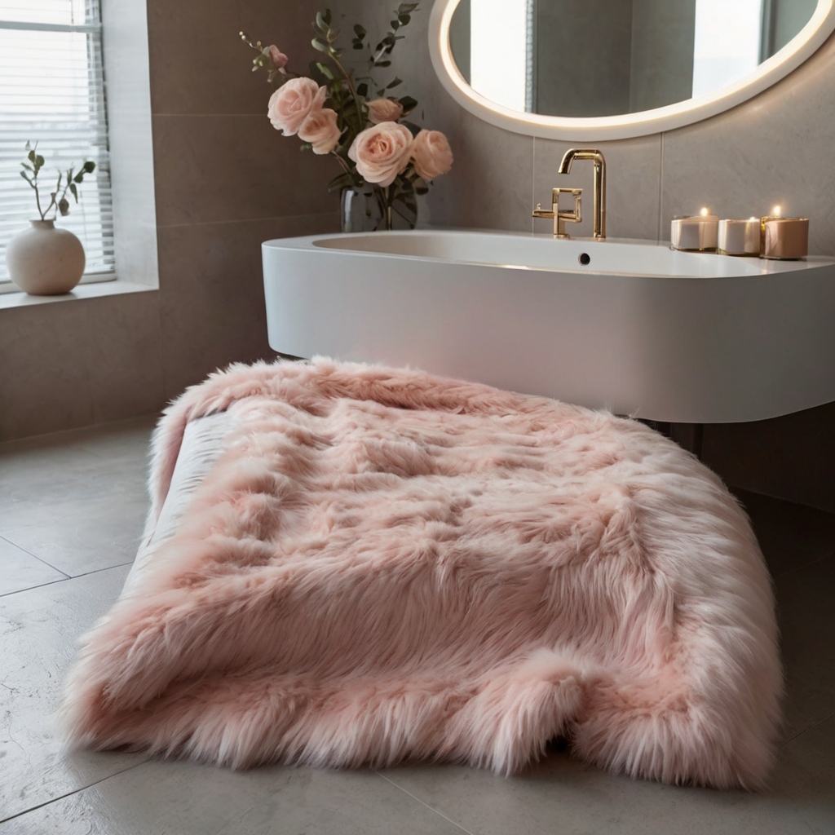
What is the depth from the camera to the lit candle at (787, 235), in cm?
236.9
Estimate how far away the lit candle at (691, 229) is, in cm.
260.7
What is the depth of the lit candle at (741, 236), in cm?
247.5
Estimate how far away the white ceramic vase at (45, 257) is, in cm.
338.5
